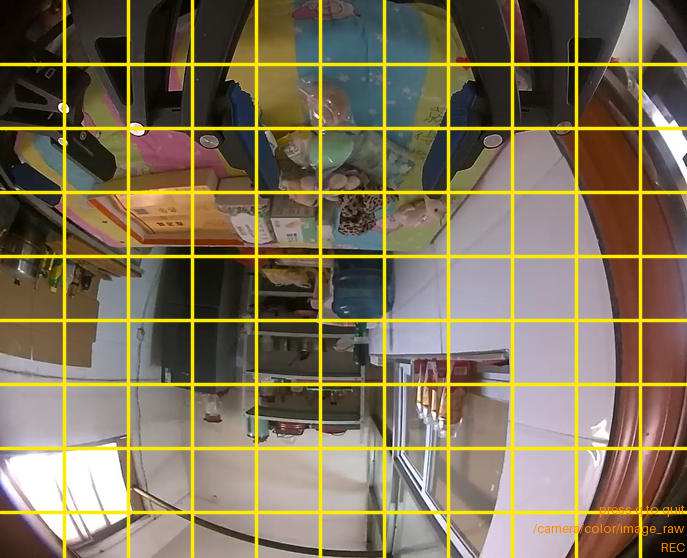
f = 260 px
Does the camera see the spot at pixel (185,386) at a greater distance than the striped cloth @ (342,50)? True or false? True
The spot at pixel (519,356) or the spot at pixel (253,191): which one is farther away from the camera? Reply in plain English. The spot at pixel (253,191), by depth.
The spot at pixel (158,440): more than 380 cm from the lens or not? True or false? False
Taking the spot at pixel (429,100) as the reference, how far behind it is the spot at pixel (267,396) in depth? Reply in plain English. Estimated 193.9 cm.
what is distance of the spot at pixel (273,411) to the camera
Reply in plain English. About 205.3 cm from the camera.
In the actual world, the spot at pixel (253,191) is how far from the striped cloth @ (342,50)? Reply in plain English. Around 23.6 cm, point to point.
